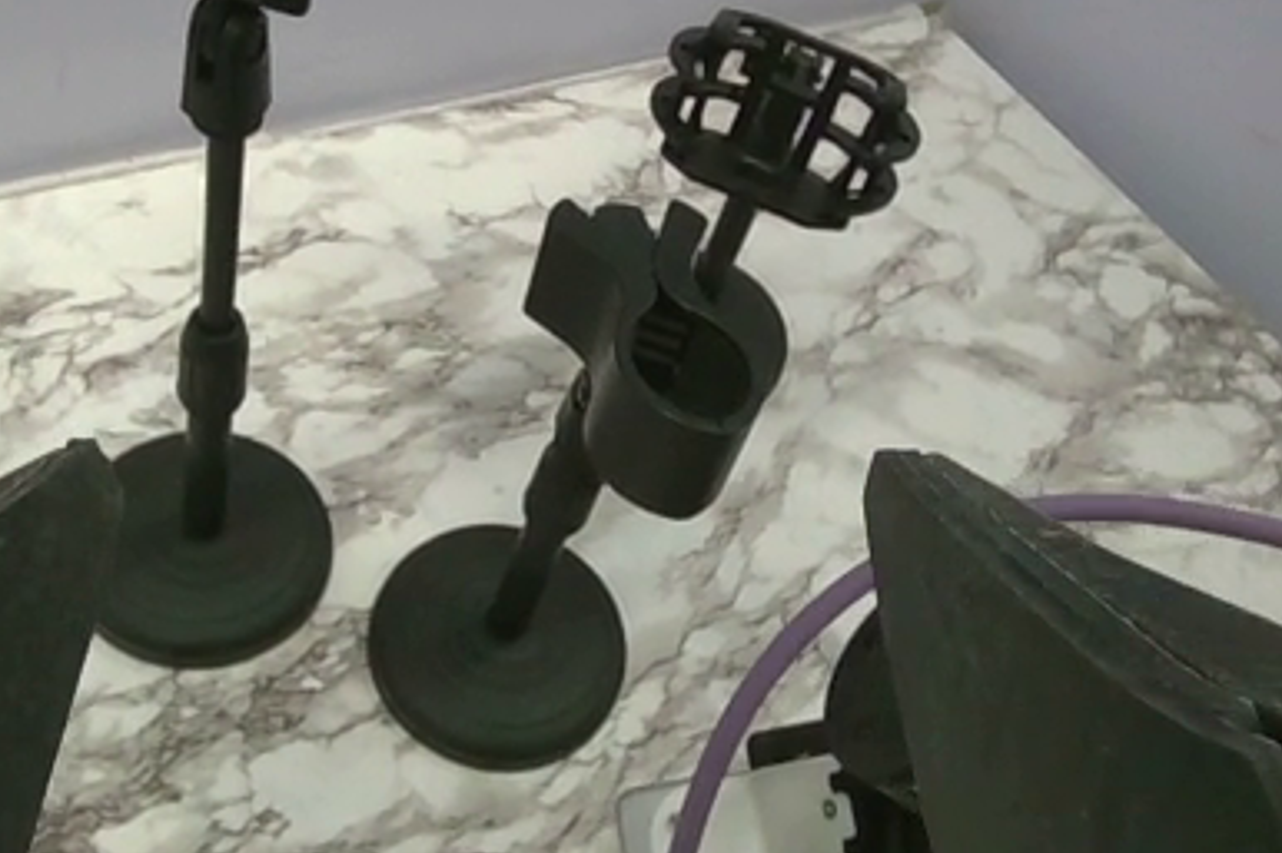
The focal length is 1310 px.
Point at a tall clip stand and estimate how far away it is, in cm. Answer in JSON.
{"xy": [496, 638], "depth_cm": 53.9}
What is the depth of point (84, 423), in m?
0.58
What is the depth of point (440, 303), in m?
0.68
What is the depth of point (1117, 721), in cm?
8.6
